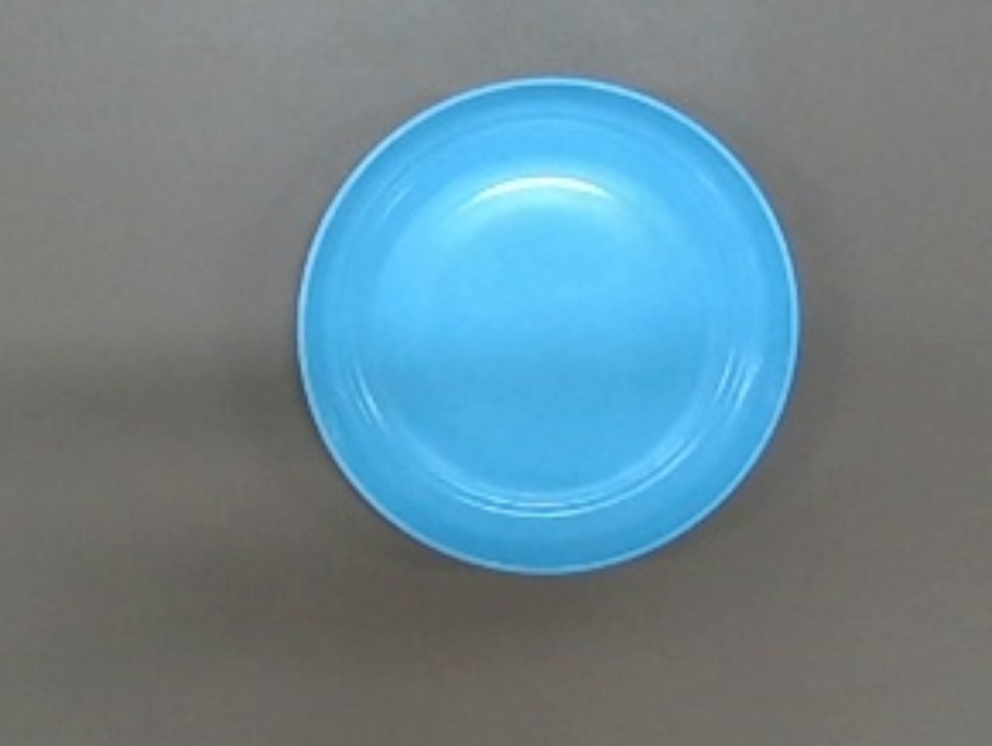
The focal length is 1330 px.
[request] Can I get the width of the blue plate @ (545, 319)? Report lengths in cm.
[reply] 19.9 centimeters
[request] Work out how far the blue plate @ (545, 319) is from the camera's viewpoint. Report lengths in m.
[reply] 0.538 meters
